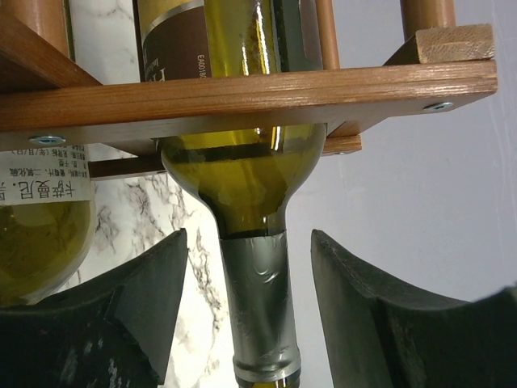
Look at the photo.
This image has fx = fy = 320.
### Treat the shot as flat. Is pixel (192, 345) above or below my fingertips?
Below.

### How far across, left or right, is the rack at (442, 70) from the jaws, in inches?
Right by 2.0 inches.

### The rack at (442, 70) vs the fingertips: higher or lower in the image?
Higher.

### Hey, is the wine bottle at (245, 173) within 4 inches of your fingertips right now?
Yes.

